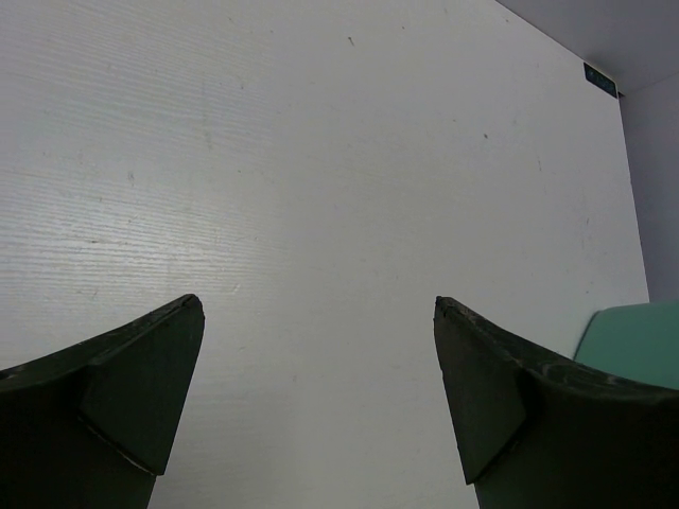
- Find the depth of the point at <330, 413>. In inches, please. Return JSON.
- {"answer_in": 13.3}
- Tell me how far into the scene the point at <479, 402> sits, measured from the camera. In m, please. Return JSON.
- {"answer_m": 0.103}
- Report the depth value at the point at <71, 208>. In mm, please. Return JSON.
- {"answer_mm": 263}
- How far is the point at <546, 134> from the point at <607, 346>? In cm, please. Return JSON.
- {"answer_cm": 30.0}
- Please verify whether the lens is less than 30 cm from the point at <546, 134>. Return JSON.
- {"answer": false}
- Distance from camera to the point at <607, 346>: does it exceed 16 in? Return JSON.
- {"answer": true}
